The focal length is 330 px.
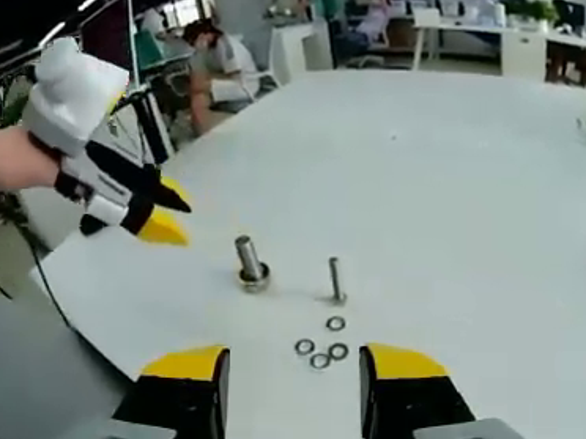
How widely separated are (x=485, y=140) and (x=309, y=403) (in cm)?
57.2

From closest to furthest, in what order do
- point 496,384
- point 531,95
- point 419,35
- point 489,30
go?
point 496,384
point 531,95
point 489,30
point 419,35

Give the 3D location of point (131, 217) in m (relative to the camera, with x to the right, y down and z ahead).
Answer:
(-0.136, 0.000, 0.260)

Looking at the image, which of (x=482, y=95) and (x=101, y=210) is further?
(x=482, y=95)

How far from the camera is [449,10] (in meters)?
4.013

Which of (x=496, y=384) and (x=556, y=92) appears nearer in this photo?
(x=496, y=384)

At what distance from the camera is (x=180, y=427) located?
6.3 centimetres

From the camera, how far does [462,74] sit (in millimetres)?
972

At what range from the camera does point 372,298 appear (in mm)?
338

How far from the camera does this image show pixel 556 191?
15.83 inches

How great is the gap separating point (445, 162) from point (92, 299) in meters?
0.598

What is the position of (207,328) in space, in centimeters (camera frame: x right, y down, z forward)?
(-9.2, 11.9, 34.3)

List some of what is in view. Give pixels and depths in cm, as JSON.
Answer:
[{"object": "table", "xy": [508, 217], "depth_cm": 38.7}]

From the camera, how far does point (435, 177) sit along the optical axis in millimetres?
498

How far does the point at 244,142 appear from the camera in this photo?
2.490 ft

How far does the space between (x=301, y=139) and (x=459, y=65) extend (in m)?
4.230

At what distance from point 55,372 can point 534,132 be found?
0.927m

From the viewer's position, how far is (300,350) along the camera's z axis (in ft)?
0.994
